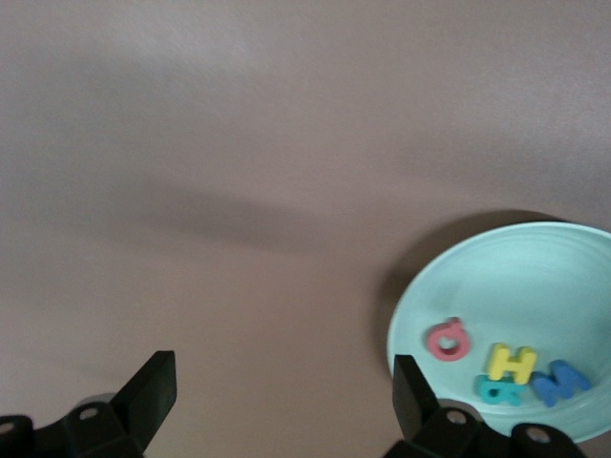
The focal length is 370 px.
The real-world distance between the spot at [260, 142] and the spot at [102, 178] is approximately 140 millimetres.
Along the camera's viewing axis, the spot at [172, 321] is 343 millimetres out.
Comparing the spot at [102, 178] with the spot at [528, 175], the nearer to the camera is the spot at [528, 175].
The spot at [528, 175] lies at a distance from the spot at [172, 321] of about 317 millimetres.
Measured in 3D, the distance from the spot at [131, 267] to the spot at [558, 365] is 370 millimetres.
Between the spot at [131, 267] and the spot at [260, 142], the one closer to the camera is the spot at [260, 142].
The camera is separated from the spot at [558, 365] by 296 millimetres.
